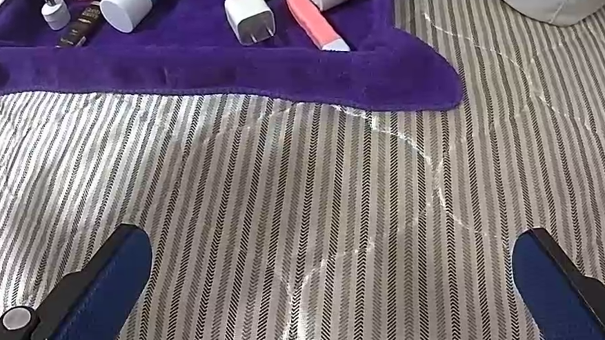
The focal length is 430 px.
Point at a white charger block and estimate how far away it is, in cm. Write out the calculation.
Pixel: (249, 16)
Edges: (230, 25), (270, 9)
Span in pixels = sqrt((270 - 230)^2 + (25 - 9)^2) = 43 px
Physical span ≈ 3.0 cm
Distance from the camera = focal length * physical span / span in pixels = 430 * 3.0 / 43 = 30.0 cm
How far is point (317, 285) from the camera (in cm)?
20.3
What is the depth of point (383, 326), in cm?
18.9
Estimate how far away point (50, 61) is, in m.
0.261
